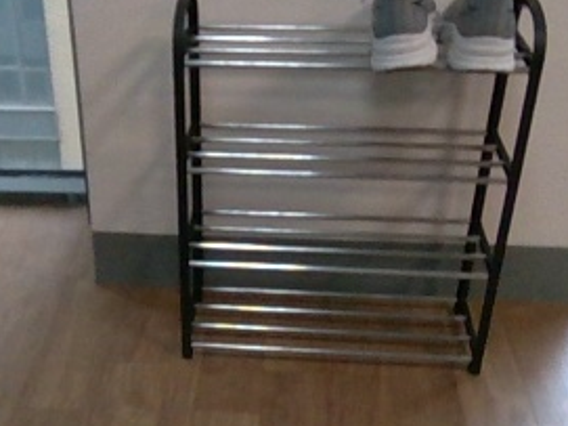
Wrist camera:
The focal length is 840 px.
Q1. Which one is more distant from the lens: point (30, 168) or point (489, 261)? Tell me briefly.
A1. Between point (489, 261) and point (30, 168), the one that lies farther from the camera is point (30, 168).

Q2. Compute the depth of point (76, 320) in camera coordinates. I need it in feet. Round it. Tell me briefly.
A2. The camera sees point (76, 320) at a depth of 5 feet.

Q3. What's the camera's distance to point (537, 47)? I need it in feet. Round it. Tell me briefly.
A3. Along the camera's viewing axis, point (537, 47) is 4 feet out.

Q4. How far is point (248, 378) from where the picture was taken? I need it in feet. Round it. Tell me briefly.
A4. Relative to the camera, point (248, 378) sits at a depth of 4 feet.

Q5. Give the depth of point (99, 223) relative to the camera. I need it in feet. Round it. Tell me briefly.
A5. The estimated depth of point (99, 223) from the camera is 5 feet.

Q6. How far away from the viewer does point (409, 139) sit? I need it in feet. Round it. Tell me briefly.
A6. The range from the camera to point (409, 139) is 4 feet.

